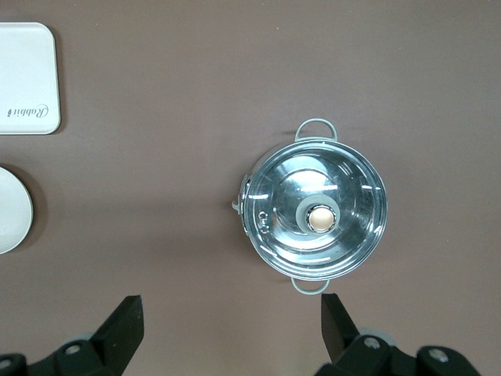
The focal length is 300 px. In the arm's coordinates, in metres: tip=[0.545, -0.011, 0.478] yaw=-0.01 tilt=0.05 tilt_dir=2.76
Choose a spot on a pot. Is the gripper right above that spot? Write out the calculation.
Pot: at (310, 205)
Spot straight below the gripper: (253, 202)
Error right in the picture ≈ 0.089 m
Error up in the picture ≈ 0.003 m
Picture right, in the arm's axes = (cos(yaw), sin(yaw)) = (cos(-0.01), sin(-0.01)) = (1.000, -0.010)
Picture up, in the arm's axes = (-sin(yaw), cos(yaw)) = (0.010, 1.000)
Move = error right * picture right + error up * picture up = 0.089 * (1.000, -0.010) + 0.003 * (0.010, 1.000) = (0.089, 0.002) m
Goal = tip + move = (0.545, -0.011) + (0.089, 0.002) = (0.634, -0.009) m
Distance to move = sqrt(0.089^2 + 0.002^2) = 0.089 m
Lined up (within 0.02 m)? 0.089 >= 0.02, so no
